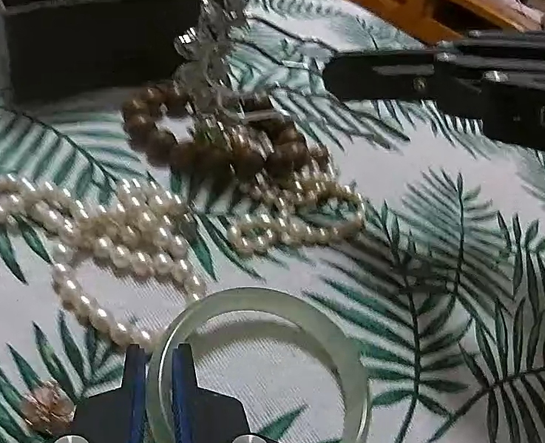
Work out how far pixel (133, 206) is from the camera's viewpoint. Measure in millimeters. 164 millimeters
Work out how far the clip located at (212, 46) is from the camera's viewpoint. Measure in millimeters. 178 millimeters
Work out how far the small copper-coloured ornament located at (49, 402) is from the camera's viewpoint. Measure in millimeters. 108 millimeters
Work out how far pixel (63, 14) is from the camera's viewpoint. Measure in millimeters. 187 millimeters
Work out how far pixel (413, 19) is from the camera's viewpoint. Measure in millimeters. 1202 millimeters
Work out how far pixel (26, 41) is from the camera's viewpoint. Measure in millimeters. 184 millimeters
